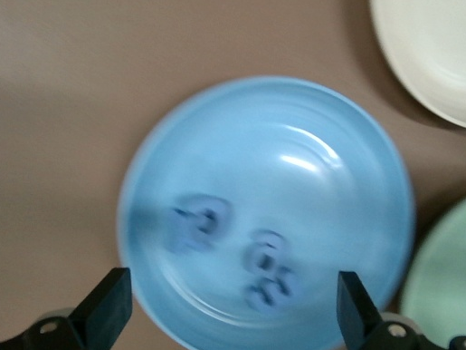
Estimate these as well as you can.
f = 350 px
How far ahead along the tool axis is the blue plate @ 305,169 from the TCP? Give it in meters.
Around 0.102 m
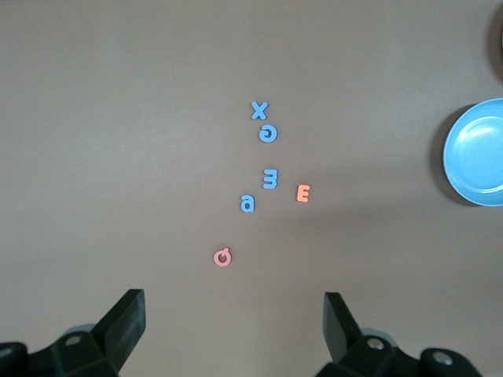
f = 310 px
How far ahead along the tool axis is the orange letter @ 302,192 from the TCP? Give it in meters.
Around 0.426 m
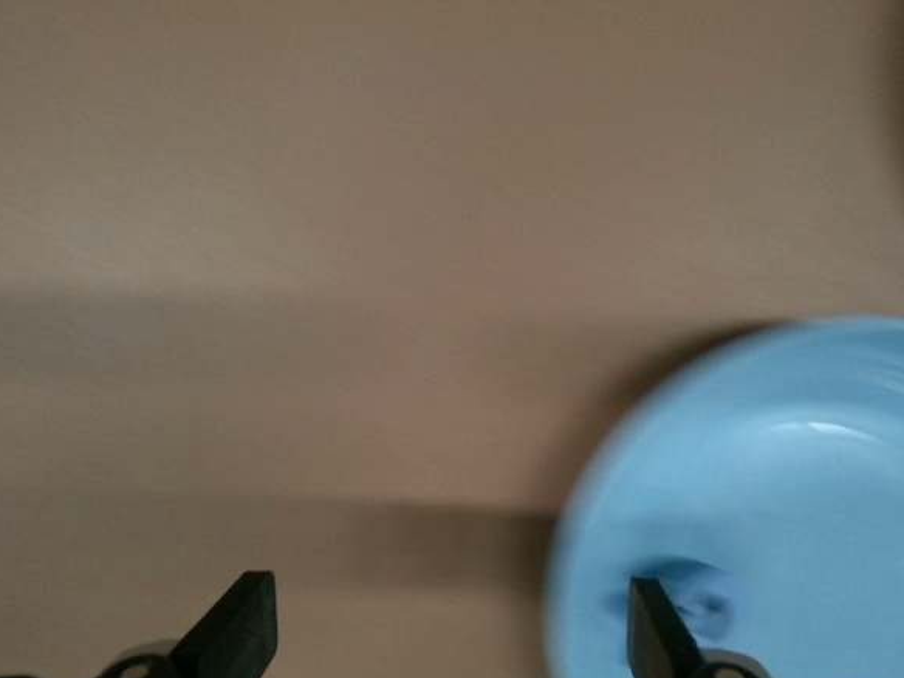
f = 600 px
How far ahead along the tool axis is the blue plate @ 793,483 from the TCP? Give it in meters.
Around 0.059 m
